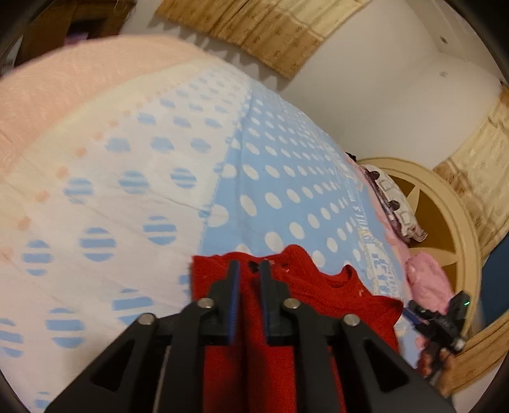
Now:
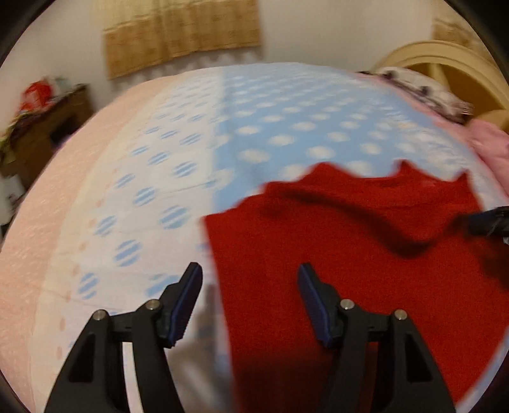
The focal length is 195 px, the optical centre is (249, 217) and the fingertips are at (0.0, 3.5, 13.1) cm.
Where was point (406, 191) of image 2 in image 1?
[343, 294]
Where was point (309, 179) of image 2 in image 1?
[285, 256]
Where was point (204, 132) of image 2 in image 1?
[213, 146]
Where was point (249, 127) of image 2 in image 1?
[252, 168]
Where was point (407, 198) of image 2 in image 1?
[343, 301]
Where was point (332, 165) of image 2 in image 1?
[305, 253]
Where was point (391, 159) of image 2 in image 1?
[340, 260]
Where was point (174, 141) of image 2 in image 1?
[184, 135]
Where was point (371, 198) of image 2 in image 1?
[320, 292]
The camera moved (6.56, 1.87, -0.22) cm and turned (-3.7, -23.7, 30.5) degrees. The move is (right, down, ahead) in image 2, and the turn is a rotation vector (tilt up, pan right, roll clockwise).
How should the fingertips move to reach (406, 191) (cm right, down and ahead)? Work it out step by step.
Same point in image 1: (343, 294)
Lens distortion: too large to triangulate
Depth ≈ 14.5 cm
Right of the camera ≈ 15.5 cm
Down from the camera ≈ -2.6 cm
From the fingertips = (right, down, depth) − fingertips = (15.5, -2.6, 14.5) − (0.0, 3.5, 13.1) = (15.5, -6.1, 1.4) cm
Would closing now pinch that exact spot? no
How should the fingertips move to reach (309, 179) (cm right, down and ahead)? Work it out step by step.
Same point in image 1: (285, 256)
Lens distortion: small
Corrected for the turn = (285, 256) rotated by (3.7, 23.7, -30.5) degrees = (392, 198)
Parallax in x = 392 − 309 = 83 px
Pixels from centre = 392 − 249 = 143 px
Depth = (focal length × move right − pixels from centre × move ahead) / parallax = (195 × 6.56 − 143 × (-0.22)) / 83 = (1279.2 − (-31.46)) / 83 = 1310.66 / 83 = 15.8 cm
Right of the camera ≈ 5.1 cm
Down from the camera ≈ -3.2 cm
From the fingertips = (right, down, depth) − fingertips = (5.1, -3.2, 15.8) − (0.0, 3.5, 13.1) = (5.1, -6.7, 2.7) cm
Would closing now pinch that exact spot? no
